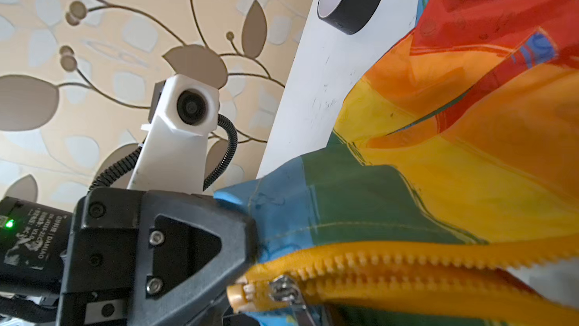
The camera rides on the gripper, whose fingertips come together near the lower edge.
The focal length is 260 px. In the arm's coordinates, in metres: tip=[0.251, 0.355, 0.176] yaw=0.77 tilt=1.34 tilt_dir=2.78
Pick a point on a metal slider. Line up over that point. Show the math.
Metal slider: pixel (286, 286)
Going straight down, the gripper lands at: (289, 321)
Gap right in the picture ~ 0.010 m
Gap up in the picture ~ 0.008 m
Picture right, in the arm's axes = (cos(yaw), sin(yaw)) = (cos(0.77), sin(0.77)) = (0.718, 0.696)
Picture up, in the arm's axes = (-sin(yaw), cos(yaw)) = (-0.696, 0.718)
Move = gap right * picture right + gap up * picture up = 0.010 * (0.718, 0.696) + 0.008 * (-0.696, 0.718) = (0.002, 0.013) m
Goal = tip + move = (0.251, 0.355) + (0.002, 0.013) = (0.253, 0.368) m
Length of the move = sqrt(0.002**2 + 0.013**2) = 0.013 m
Already lined up (within 0.02 m)? 0.013 < 0.02, so yes
